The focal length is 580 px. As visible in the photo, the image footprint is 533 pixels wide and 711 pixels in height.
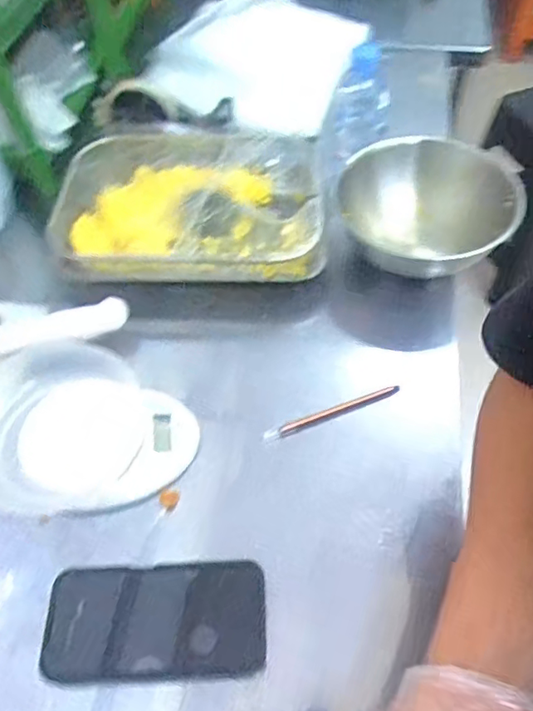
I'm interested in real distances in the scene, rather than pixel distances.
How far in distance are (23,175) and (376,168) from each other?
425mm

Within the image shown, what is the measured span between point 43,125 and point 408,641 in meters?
0.724

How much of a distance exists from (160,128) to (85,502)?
0.465 meters

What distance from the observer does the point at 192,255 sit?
59.6 centimetres

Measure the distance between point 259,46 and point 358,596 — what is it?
0.823 meters

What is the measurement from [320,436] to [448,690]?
0.907 ft

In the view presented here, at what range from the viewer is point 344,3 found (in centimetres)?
116.6

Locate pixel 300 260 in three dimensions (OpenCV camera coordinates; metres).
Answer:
(0.036, -0.100, 0.609)

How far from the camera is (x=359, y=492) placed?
0.507m

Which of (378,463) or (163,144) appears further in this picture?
(163,144)

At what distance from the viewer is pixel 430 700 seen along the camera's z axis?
0.908 feet

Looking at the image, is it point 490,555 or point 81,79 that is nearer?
point 490,555

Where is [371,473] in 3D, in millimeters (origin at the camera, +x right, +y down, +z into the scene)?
(94, 106, 515)

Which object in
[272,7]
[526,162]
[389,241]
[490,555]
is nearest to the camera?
[490,555]

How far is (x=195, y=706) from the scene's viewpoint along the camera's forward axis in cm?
43.5

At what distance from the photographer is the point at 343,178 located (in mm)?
633

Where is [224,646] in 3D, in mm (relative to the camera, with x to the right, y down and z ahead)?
(-31, 219, 434)

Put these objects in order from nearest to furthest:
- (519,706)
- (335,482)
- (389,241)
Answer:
1. (519,706)
2. (335,482)
3. (389,241)

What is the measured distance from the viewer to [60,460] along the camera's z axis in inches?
20.08

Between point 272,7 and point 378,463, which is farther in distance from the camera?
point 272,7

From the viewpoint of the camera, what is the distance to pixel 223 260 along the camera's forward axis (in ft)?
1.960

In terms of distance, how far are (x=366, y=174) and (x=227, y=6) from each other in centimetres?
44.8

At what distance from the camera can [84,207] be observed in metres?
0.677
